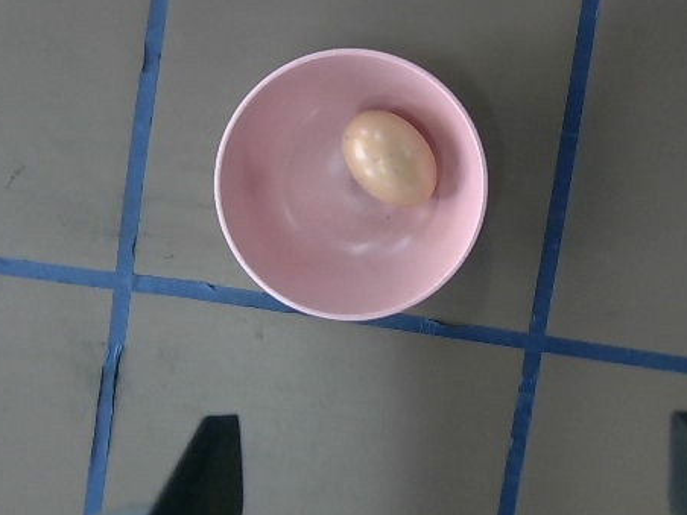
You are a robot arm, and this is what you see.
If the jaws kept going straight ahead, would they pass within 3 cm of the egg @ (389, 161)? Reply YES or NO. NO
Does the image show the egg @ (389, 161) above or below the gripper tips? Above.
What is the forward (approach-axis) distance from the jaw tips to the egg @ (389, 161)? 22.2 cm forward.
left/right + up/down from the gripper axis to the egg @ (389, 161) 1.6 cm left, then 4.4 cm up.
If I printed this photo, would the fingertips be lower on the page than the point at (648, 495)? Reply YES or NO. NO.
